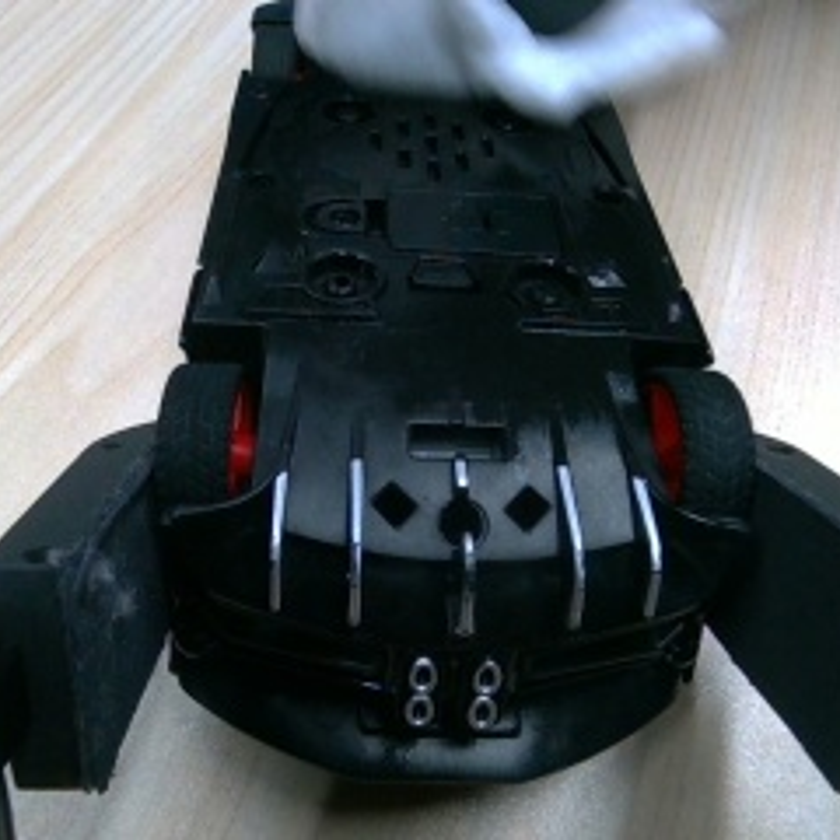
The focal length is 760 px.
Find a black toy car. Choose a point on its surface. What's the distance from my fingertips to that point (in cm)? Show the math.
Where the fingertips would meet: pixel (432, 470), depth ≈ 11.4 cm
Black toy car: pixel (456, 439), depth ≈ 7.8 cm
Forward = object depth - fingertip depth = 7.8 - 11.4 = -3.6 cm
Right of the fingertips ≈ 0.0 cm
Down from the fingertips ≈ -0.6 cm
Total distance = √(forward² + right² + down²) = √((-3.6)² + 0.0² + (-0.6)²) = 3.6 cm
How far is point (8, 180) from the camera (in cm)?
18.1
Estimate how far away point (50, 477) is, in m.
0.135
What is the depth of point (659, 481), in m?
0.076
